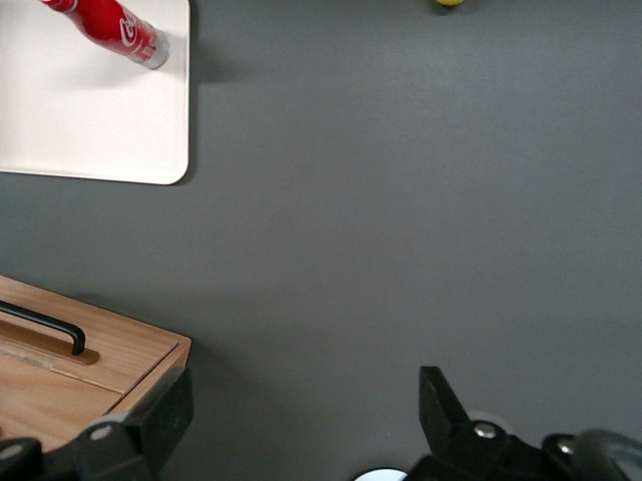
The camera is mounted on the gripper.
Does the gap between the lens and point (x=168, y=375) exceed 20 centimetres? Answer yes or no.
no
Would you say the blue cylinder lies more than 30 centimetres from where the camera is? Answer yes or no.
no blue cylinder visible
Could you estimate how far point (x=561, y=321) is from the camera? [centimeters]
approx. 57.4 centimetres
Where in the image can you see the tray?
(x=91, y=120)
